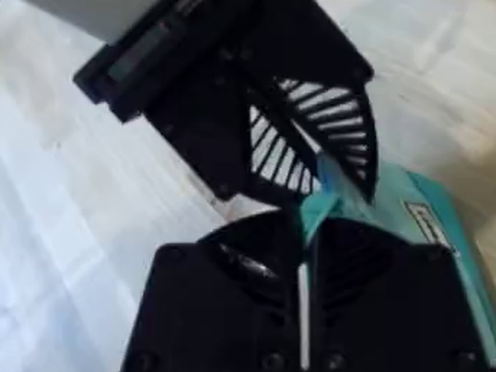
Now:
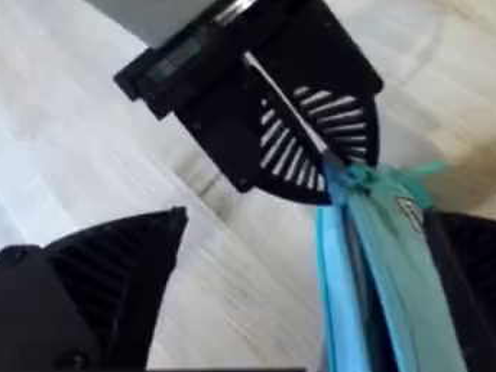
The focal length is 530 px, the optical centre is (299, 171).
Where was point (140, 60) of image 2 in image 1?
[98, 58]
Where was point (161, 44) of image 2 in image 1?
[117, 39]
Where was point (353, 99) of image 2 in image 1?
[347, 91]
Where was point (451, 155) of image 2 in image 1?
[474, 152]
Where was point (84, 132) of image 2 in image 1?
[104, 140]
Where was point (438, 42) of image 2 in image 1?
[460, 26]
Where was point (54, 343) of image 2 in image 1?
on the gripper
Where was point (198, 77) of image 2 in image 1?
[162, 77]
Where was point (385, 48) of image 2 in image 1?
[402, 36]
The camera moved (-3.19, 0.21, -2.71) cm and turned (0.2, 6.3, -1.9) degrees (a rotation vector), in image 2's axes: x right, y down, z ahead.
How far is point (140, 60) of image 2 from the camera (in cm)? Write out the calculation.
Same point in image 1: (98, 58)
Lens distortion: small
Corrected for the turn = (98, 58) rotated by (-0.2, -6.3, 1.9) degrees = (32, 46)
Parallax in x = 32 − 140 = -108 px
Pixels from centre = 32 − 299 = -267 px
Depth = (focal length × move right − pixels from centre × move ahead) / parallax = (530 × (-3.19) − (-267) × (-2.71)) / (-108) = (-1690.7 − 723.57) / (-108) = -2414.27 / (-108) = 22.4 cm
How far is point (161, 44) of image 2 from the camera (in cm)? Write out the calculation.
Same point in image 1: (117, 39)
Lens distortion: small
Corrected for the turn = (117, 39) rotated by (-0.2, -6.3, 1.9) degrees = (54, 28)
Parallax in x = 54 − 161 = -107 px
Pixels from centre = 54 − 299 = -245 px
Depth = (focal length × move right − pixels from centre × move ahead) / parallax = (530 × (-3.19) − (-245) × (-2.71)) / (-107) = (-1690.7 − 663.95) / (-107) = -2354.65 / (-107) = 22.0 cm
